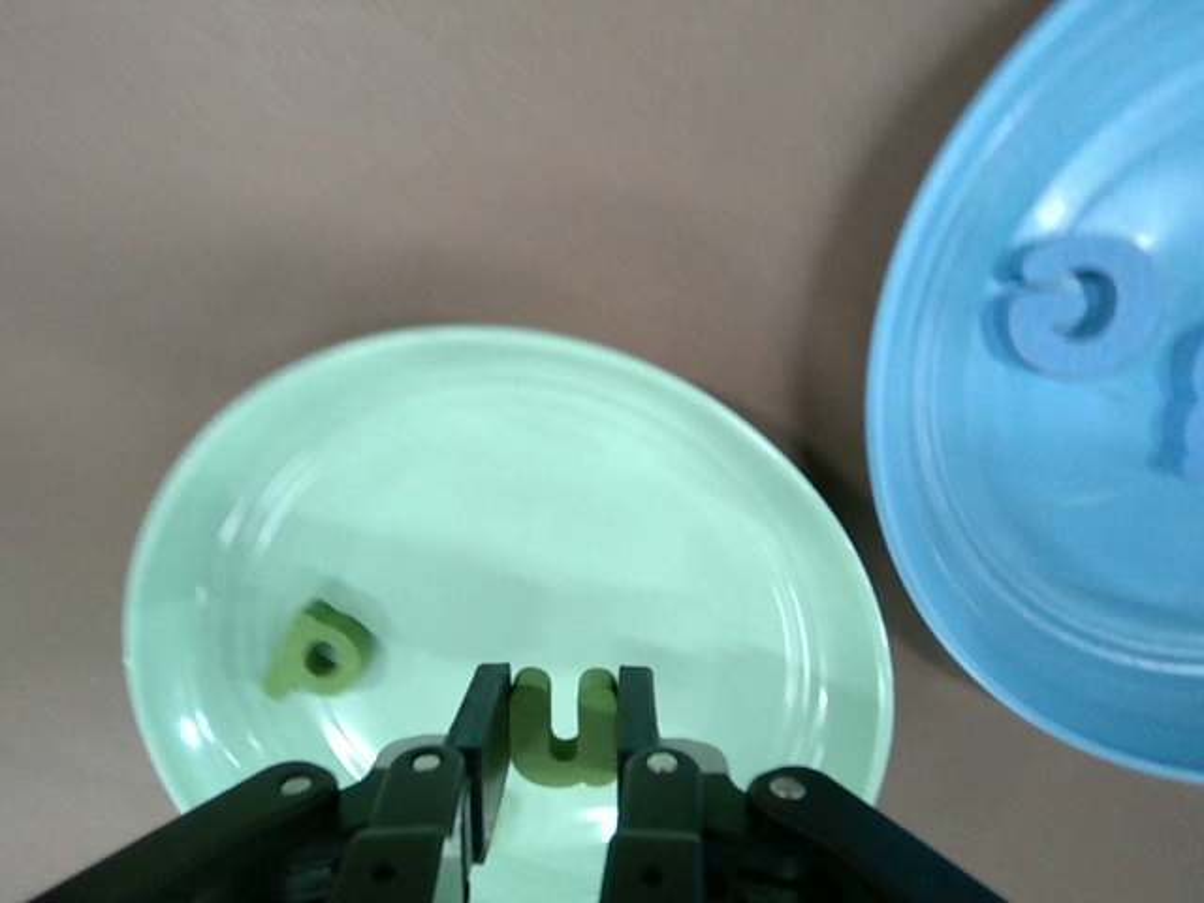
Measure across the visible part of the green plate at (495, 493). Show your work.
Real size ≈ 17.7 cm
Edges: (133, 570), (857, 560)
Size in the image = √((857 - 133)² + (570 - 560)²) = 724 px
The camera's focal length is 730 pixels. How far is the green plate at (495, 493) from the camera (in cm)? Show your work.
Depth = focal length · real size / size in the image = 730 · 17.7 / 724 = 17.8 cm
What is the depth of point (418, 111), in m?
0.173
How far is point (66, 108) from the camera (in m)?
0.180
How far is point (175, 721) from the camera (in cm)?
20.0
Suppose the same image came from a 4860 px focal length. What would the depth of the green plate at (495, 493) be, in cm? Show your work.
Depth = focal length · real size / size in the image = 4860 · 17.7 / 724 = 118.8 cm
